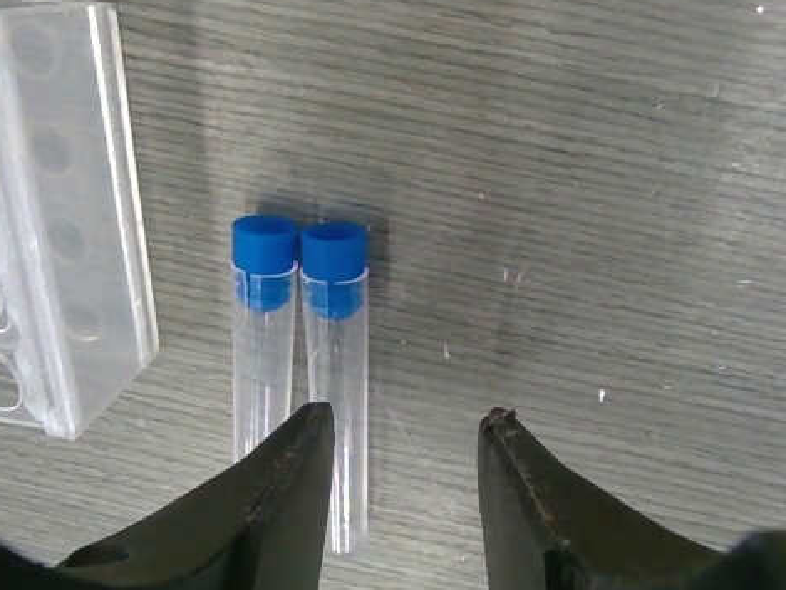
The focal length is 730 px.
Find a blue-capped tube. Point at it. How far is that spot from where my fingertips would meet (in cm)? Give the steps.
Where the fingertips would meet: at (400, 422), depth ≈ 14.9 cm
Blue-capped tube: at (332, 240), depth ≈ 13.9 cm
Ahead = object depth - fingertip depth = 13.9 - 14.9 = -1.0 cm
Right of the fingertips ≈ -1.3 cm
Down from the fingertips ≈ -3.6 cm
Distance = sqrt(ahead^2 + right^2 + down^2) = sqrt((-1.0)^2 + (-1.3)^2 + (-3.6)^2) = 4.0 cm
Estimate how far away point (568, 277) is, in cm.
14.6
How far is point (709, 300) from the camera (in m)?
0.144
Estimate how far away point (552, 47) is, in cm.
12.7
